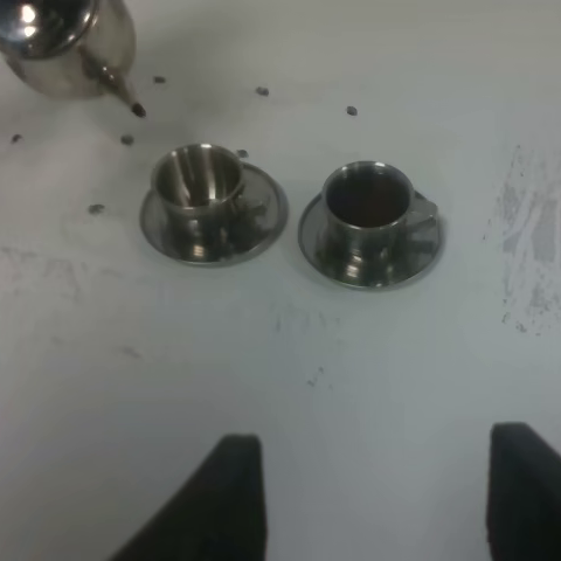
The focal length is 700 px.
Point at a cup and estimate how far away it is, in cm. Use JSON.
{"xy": [372, 205], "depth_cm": 45.0}
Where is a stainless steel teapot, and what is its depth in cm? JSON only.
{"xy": [68, 41], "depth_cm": 36.8}
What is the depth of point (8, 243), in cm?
46.1
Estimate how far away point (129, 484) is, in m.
0.361
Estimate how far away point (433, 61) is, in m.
0.586
